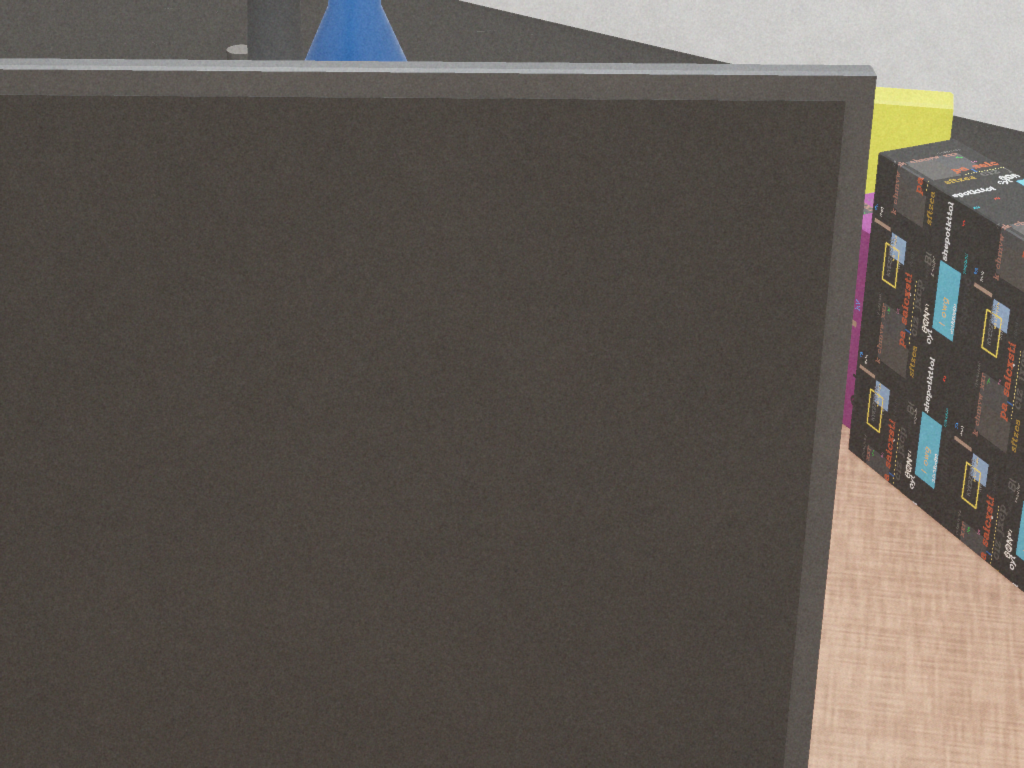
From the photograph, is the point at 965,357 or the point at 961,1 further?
the point at 961,1

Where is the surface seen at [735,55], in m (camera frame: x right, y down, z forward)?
(0.492, -0.724, 4.711)

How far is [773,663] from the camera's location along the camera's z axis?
753 mm

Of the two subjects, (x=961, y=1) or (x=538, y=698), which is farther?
(x=961, y=1)

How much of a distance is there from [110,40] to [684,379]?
428.1cm

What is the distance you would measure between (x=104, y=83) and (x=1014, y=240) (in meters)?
0.605

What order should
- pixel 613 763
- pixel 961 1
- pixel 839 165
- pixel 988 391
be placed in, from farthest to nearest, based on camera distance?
pixel 961 1, pixel 988 391, pixel 613 763, pixel 839 165

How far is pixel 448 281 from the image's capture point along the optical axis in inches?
26.80

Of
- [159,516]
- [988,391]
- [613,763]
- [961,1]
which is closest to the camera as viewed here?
[159,516]

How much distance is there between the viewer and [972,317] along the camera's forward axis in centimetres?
116.1

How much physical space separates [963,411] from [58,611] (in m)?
0.608

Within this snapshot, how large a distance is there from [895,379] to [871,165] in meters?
1.647

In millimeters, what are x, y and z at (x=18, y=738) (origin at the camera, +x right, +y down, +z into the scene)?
(-176, 126, 762)

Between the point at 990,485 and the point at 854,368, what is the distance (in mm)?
157

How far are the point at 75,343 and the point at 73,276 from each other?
2.4 cm

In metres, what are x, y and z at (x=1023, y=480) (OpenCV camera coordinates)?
(0.274, 0.052, 1.147)

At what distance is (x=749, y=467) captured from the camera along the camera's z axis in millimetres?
715

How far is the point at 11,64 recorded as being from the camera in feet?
2.120

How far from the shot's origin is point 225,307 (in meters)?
0.684

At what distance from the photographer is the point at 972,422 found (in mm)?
1179

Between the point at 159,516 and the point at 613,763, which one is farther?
the point at 613,763

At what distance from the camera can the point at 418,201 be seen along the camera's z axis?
66.8 cm

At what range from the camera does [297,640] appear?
744 millimetres
